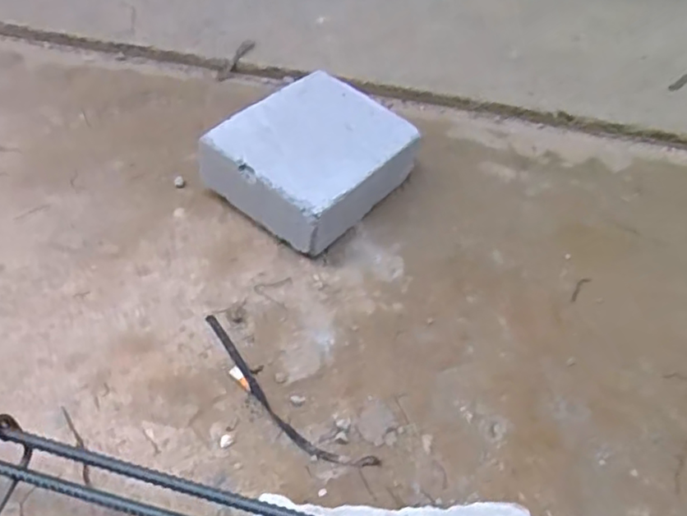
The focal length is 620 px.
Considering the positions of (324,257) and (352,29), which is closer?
(324,257)

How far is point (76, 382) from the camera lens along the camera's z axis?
0.585 m

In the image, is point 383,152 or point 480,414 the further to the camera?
point 383,152

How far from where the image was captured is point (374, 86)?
0.888 metres

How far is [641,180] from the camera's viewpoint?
0.803m

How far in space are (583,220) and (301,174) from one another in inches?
14.00

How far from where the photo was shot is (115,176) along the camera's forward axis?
75.3 centimetres

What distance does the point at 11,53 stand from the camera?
2.877ft

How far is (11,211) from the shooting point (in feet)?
2.318

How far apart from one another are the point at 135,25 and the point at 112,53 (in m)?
0.069

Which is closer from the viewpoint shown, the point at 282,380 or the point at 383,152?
the point at 282,380

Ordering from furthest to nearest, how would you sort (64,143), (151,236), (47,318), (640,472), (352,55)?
(352,55) > (64,143) > (151,236) > (47,318) > (640,472)

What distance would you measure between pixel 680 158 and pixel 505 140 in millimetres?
237

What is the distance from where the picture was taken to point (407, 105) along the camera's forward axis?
878 millimetres

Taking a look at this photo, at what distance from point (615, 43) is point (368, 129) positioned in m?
0.532

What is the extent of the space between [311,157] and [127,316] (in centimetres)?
25.4

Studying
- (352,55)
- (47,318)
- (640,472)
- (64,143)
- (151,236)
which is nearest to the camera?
(640,472)

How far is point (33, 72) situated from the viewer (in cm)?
85.6

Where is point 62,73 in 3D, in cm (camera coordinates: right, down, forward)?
(-39.7, -26.0, 86.9)

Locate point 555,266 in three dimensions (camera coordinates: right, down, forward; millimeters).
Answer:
(239, 10, 697)

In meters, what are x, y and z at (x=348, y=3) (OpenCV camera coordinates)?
(0.007, -0.412, 0.999)

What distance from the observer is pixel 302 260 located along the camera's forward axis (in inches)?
26.71

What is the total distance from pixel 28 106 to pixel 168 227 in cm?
30.5
